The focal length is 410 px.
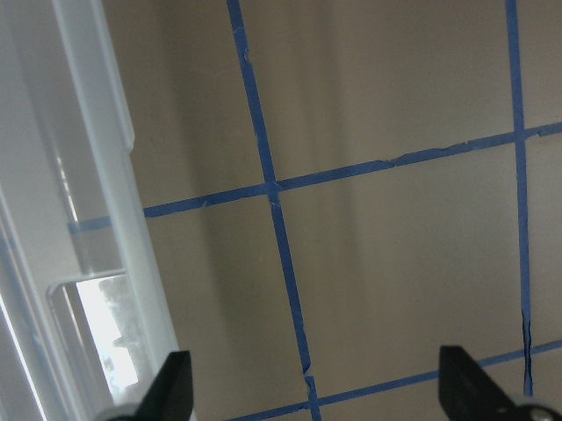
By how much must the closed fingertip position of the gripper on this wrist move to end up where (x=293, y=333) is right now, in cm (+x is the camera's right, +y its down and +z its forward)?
(-0.1, 6.7, 25.4)

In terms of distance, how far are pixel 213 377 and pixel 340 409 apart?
5.62 inches

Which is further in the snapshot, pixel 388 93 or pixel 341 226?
pixel 341 226

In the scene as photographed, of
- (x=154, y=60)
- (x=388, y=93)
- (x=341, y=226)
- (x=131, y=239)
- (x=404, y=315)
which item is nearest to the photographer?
(x=131, y=239)

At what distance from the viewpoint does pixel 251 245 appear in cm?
38.6

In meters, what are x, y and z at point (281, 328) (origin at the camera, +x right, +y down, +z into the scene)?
(-0.001, 0.119, 0.411)

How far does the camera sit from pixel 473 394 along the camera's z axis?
0.387 feet

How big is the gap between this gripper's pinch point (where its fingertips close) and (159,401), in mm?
66

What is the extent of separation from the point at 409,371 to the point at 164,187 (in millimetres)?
320

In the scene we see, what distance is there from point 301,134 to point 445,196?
152 millimetres

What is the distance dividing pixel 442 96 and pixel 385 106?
0.052 m

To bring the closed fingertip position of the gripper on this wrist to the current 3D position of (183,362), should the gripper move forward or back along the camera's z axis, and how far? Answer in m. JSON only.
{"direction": "back", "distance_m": 0.024}

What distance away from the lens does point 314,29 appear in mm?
343

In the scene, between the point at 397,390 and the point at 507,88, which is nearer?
the point at 507,88

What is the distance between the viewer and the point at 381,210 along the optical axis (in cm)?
39.0

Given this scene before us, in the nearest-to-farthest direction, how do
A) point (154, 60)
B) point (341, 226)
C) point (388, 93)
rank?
1. point (154, 60)
2. point (388, 93)
3. point (341, 226)

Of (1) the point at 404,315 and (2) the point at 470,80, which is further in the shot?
(1) the point at 404,315

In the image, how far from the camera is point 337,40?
0.347 meters

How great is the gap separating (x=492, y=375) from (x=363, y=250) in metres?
0.219

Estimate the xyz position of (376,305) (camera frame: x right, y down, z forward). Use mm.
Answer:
(95, 97, 415)

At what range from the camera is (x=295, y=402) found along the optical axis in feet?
1.428

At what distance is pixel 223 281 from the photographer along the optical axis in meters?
0.392

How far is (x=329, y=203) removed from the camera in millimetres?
383

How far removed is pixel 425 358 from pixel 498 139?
23.8 cm

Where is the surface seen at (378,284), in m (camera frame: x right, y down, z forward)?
(0.096, 0.074, 0.410)

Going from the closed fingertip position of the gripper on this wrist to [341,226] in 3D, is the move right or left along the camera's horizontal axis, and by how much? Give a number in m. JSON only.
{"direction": "right", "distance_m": 0.044}

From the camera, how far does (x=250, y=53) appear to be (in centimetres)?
34.2
